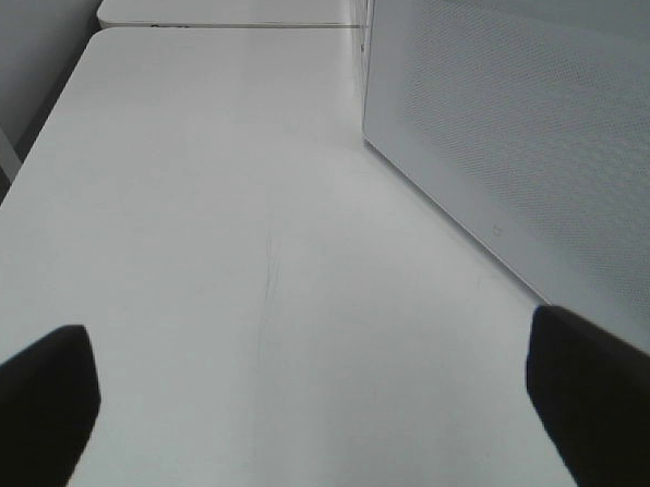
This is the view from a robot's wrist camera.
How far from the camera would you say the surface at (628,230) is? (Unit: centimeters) The surface at (628,230) sits about 32.3cm away.
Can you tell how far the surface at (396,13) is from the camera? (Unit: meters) It's 0.421m away.
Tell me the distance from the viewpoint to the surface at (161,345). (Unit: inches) I'd say 15.7in.
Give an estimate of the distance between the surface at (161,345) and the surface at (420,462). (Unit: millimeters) Roughly 197mm.
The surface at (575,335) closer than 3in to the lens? No
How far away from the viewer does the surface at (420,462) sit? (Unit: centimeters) I'd estimate 34.6cm.
